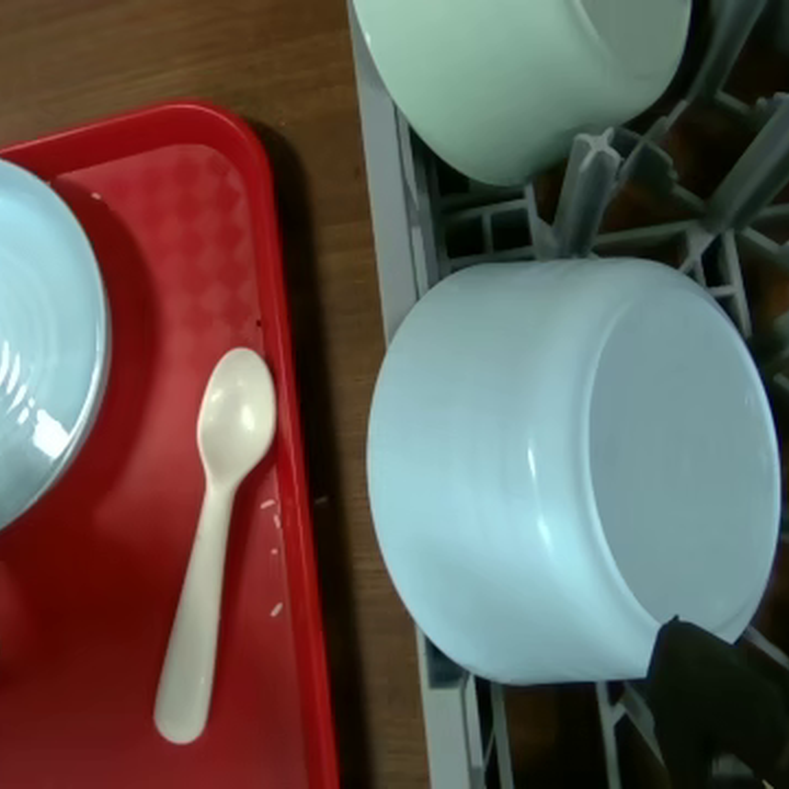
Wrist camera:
The approach depth from the fingertips to the white spoon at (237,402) is about 19.1 cm.
In the tool frame, the up-or-down offset from the tool line to the red tray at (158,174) is 2.7 cm up.
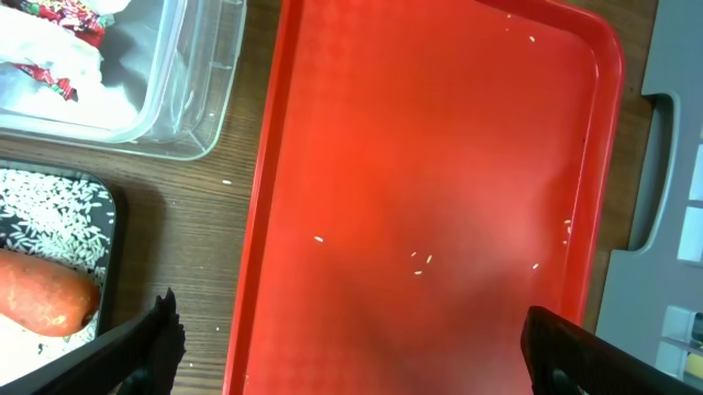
The approach depth from the fingertips to the carrot is about 9.2 cm.
In the tool frame, the up-or-down offset from the tool line to the red tray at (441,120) is 0.2 cm up.
